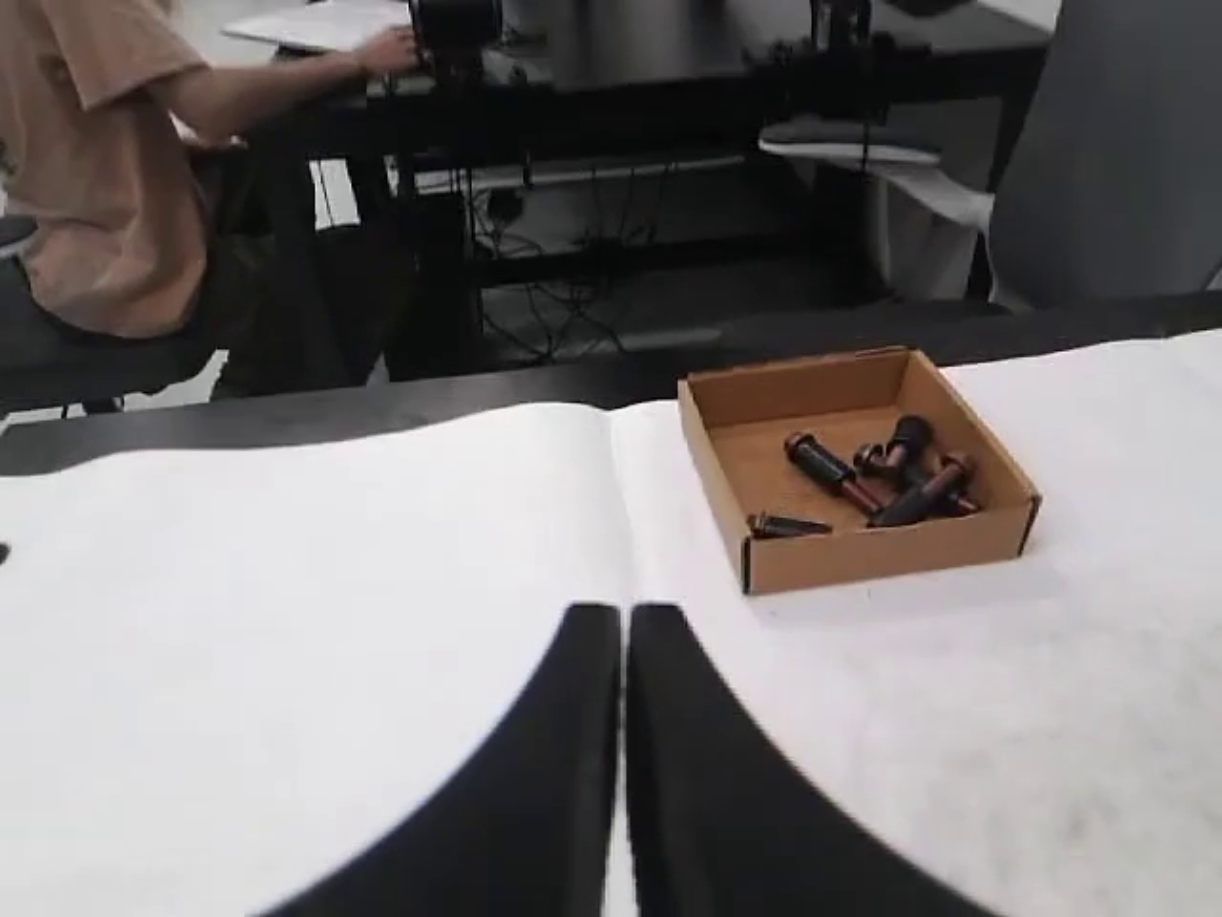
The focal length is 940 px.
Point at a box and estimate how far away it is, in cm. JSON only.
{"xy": [846, 400], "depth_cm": 59.4}
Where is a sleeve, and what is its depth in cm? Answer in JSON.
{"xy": [121, 46], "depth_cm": 111.5}
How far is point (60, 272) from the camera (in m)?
1.319
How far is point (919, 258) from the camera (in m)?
1.856
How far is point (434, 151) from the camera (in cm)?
132.7
